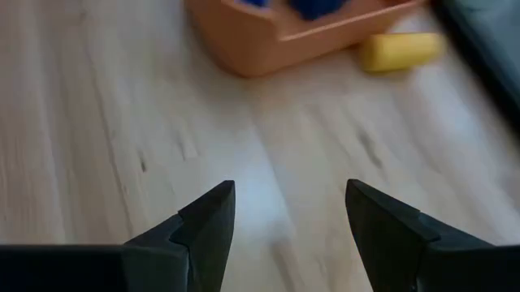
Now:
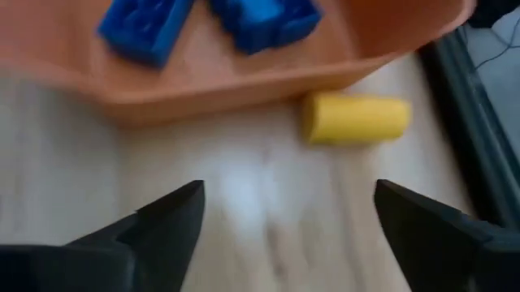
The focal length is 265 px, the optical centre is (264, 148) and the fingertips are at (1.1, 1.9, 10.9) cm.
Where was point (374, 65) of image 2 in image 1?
[407, 6]
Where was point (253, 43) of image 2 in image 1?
[314, 11]
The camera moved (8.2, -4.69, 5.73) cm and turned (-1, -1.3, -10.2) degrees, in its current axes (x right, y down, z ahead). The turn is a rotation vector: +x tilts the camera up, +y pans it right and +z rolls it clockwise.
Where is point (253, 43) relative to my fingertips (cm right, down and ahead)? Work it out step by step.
In image 1: (314, 11)
Lens distortion: small
Corrected for the turn = (314, 11) rotated by (1, 1.3, 10.2) degrees = (345, 16)
Disparity in x = 345 − 253 = 92 px
Pixels from centre = 345 − 264 = 81 px
Depth = (focal length × move right − pixels from centre × move ahead) ÷ disparity = (265 × 8.2 − 81 × 5.73) ÷ 92 = (2173 − 464.13) ÷ 92 = 1708.87 ÷ 92 = 18.6 cm
Right of the camera = (x − centre x) × depth ÷ focal length = (253 − 264) × 18.6 ÷ 265 = -0.8 cm
Down from the camera = (y − centre y) × depth ÷ focal length = (43 − 148) × 18.6 ÷ 265 = -7.4 cm
From the fingertips = (right, down, depth) − fingertips = (-0.8, -7.4, 18.6) − (1.1, 1.9, 10.9) = (-1.9, -9.3, 7.7) cm
Between the fingers? no
